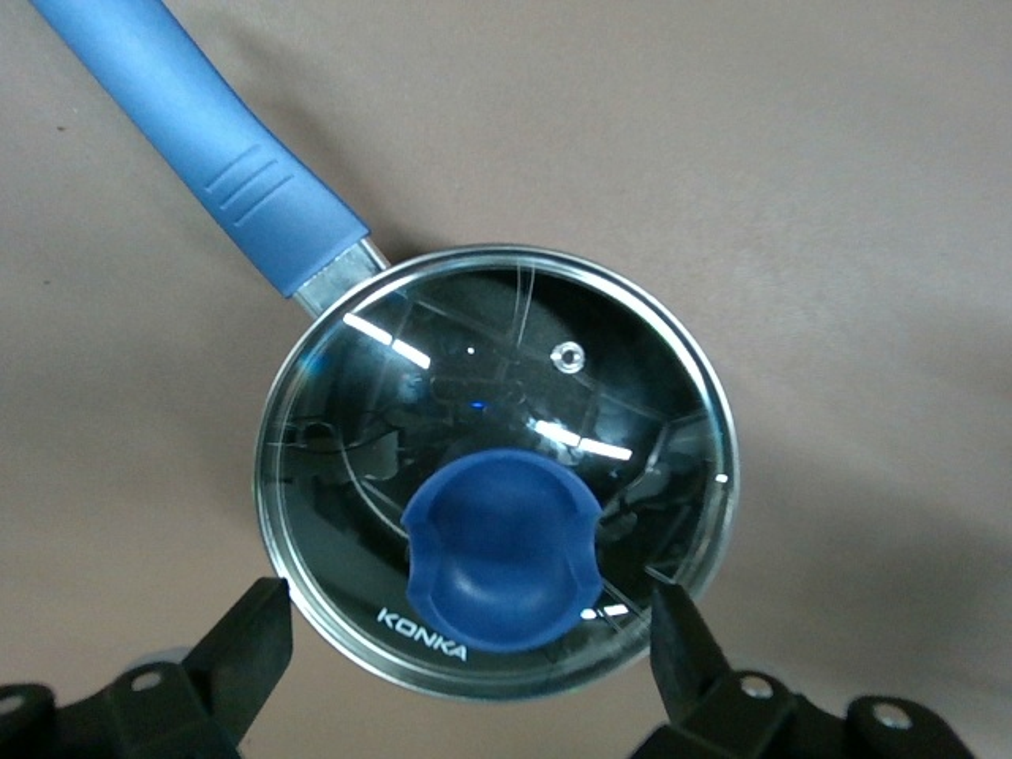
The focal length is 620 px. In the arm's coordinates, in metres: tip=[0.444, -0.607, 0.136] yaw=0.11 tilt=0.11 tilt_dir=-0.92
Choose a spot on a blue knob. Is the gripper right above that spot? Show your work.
Blue knob: pixel (503, 577)
Spot straight below the gripper: (472, 592)
Gap right in the picture: about 0.009 m
Gap up in the picture: about 0.003 m
Picture right, in the arm's axes = (cos(yaw), sin(yaw)) = (cos(0.11), sin(0.11)) = (0.994, 0.110)
Picture up, in the arm's axes = (-sin(yaw), cos(yaw)) = (-0.110, 0.994)
Move = gap right * picture right + gap up * picture up = 0.009 * (0.994, 0.110) + 0.003 * (-0.110, 0.994) = (0.009, 0.004) m
New position = tip + move = (0.444, -0.607) + (0.009, 0.004) = (0.453, -0.603) m
Distance to move = sqrt(0.009^2 + 0.004^2) = 0.010 m
Lined up (within 0.02 m)? 0.010 < 0.02, so yes
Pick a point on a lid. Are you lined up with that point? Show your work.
Lid: pixel (468, 351)
Spot straight below the gripper: (472, 592)
Gap right in the picture: about 0.001 m
Gap up in the picture: about 0.061 m
Picture right, in the arm's axes = (cos(yaw), sin(yaw)) = (cos(0.11), sin(0.11)) = (0.994, 0.110)
Picture up, in the arm's axes = (-sin(yaw), cos(yaw)) = (-0.110, 0.994)
Move = gap right * picture right + gap up * picture up = 0.001 * (0.994, 0.110) + 0.061 * (-0.110, 0.994) = (-0.006, 0.061) m
New position = tip + move = (0.444, -0.607) + (-0.006, 0.061) = (0.438, -0.546) m
Distance to move = sqrt((-0.006)^2 + 0.061^2) = 0.061 m
Lined up (within 0.02 m)? 0.061 >= 0.02, so no
